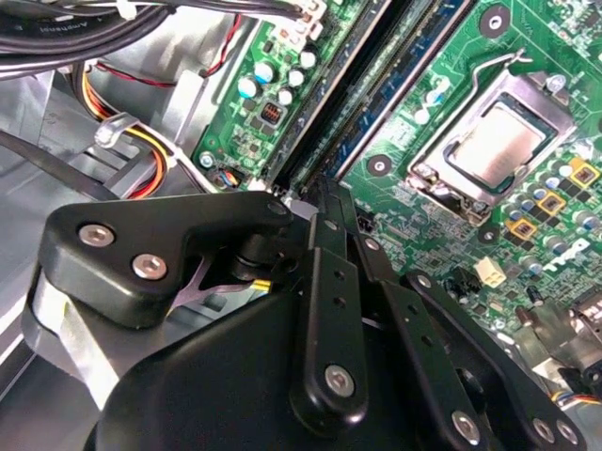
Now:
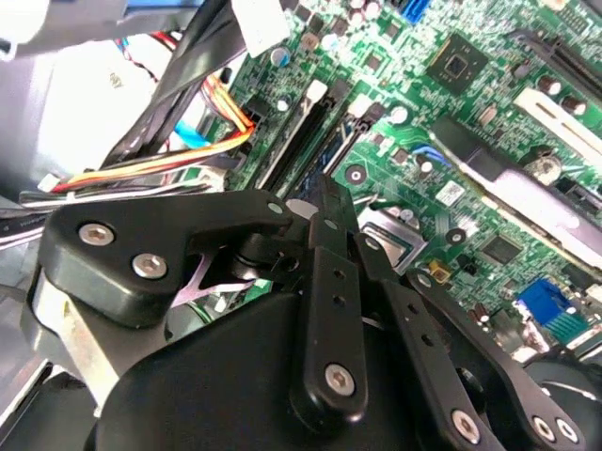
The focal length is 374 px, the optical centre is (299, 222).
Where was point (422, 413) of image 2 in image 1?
on the gripper
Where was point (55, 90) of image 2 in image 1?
out of view
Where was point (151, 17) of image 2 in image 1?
out of view
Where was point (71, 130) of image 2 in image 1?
out of view
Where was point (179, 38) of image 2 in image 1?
out of view
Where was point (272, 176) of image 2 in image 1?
[387, 13]
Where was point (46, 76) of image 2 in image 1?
out of view
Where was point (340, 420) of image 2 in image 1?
on the gripper
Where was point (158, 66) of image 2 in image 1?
out of view
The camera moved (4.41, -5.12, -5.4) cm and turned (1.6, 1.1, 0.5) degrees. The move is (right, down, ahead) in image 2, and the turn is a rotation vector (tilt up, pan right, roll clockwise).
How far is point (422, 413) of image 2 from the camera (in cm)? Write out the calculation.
Match in image 1: it moves with the camera, so can't triangulate
Depth by eye ≈ 7.0 cm
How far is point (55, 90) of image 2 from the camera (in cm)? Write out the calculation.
Match in image 1: out of view, so can't triangulate
Depth by eye ≈ 20.4 cm
